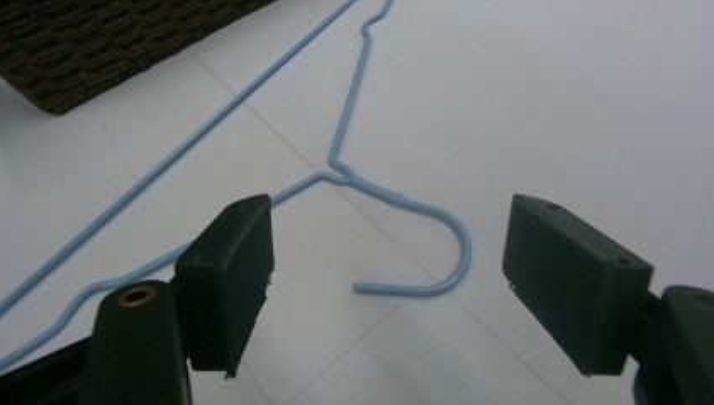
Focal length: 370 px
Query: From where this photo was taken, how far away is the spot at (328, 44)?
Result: 298 millimetres from the camera.
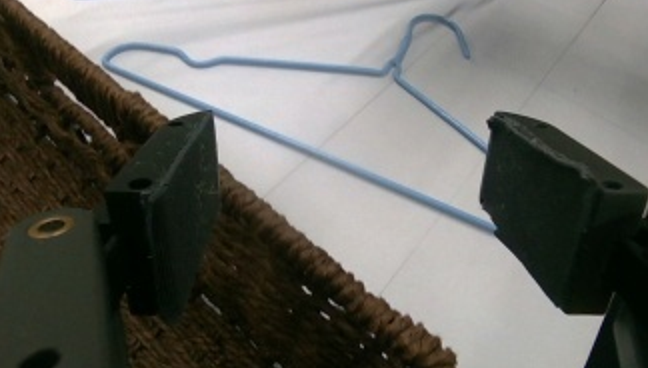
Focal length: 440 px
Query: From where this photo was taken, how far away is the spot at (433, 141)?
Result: 313 millimetres from the camera.
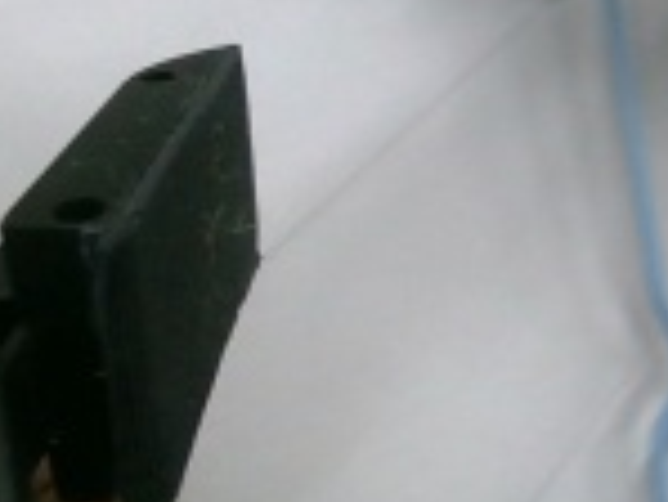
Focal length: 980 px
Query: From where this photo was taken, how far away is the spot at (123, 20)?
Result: 295 millimetres from the camera.
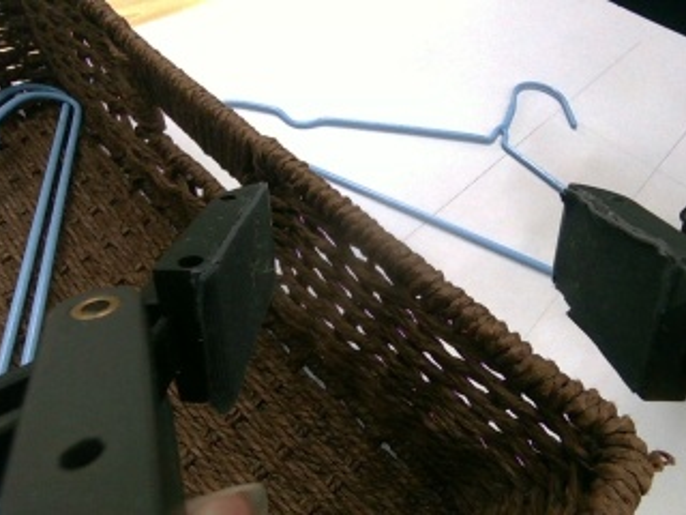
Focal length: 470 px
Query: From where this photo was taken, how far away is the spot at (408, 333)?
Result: 149 millimetres from the camera.
